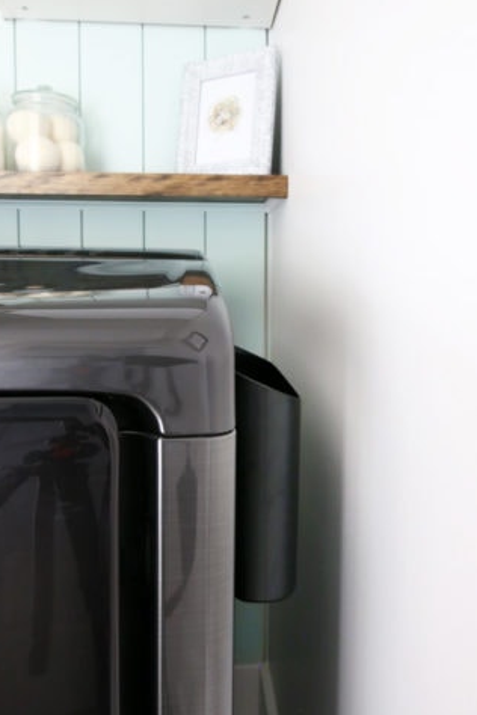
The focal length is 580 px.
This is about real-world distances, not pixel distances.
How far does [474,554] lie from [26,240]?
106 centimetres

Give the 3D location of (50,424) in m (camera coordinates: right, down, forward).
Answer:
(-0.14, 0.05, 0.43)

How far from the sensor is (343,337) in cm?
63

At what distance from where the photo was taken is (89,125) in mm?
1145

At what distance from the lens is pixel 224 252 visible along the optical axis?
1.21 metres

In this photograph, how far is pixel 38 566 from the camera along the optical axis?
456 millimetres

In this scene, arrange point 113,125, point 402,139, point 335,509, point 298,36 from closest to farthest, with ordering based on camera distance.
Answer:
point 402,139
point 335,509
point 298,36
point 113,125

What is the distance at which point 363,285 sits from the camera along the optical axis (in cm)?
55

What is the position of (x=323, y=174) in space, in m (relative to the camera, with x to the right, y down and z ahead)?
(0.10, -0.22, 0.70)

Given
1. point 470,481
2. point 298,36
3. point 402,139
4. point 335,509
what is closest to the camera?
point 470,481

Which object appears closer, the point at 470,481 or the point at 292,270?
the point at 470,481

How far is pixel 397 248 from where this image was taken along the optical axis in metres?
0.45

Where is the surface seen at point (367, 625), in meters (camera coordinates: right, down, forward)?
(0.12, 0.25, 0.57)

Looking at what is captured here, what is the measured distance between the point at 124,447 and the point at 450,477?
24 cm

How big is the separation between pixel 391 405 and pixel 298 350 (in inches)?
17.3

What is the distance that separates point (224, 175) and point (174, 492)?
633 mm

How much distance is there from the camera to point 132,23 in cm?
112

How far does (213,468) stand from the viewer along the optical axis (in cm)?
46

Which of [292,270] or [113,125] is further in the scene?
[113,125]

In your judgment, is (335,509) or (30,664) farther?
(335,509)

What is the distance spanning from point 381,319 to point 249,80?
73cm

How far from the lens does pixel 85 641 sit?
18.4 inches

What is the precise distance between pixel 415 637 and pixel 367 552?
0.12 meters
